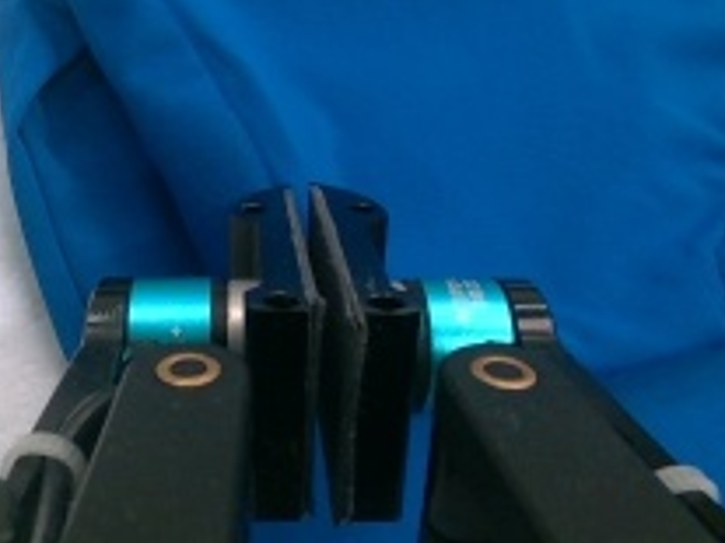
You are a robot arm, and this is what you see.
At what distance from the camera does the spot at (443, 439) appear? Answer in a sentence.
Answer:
The camera is separated from the spot at (443, 439) by 7.5 cm.
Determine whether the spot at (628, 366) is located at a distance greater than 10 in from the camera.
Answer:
No
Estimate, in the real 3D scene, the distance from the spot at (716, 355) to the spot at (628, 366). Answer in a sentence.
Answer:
The vector from the spot at (716, 355) to the spot at (628, 366) has a length of 2.7 cm.
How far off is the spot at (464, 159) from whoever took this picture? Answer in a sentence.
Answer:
The spot at (464, 159) is at a depth of 14.1 cm.
